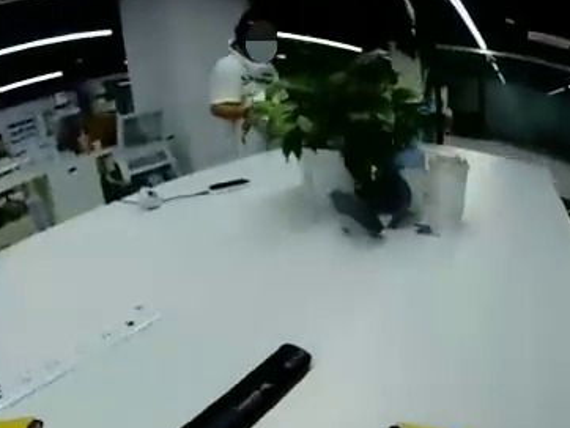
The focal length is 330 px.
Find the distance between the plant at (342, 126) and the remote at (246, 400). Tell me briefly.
Taking depth into account, the plant at (342, 126) and the remote at (246, 400) are 0.516 m apart.

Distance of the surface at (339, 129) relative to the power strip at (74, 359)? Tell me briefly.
From the power strip at (74, 359) to the surface at (339, 129) it is 0.584 m.

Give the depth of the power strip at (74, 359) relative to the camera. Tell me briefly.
Measured from the camera, the power strip at (74, 359) is 0.313 m away.

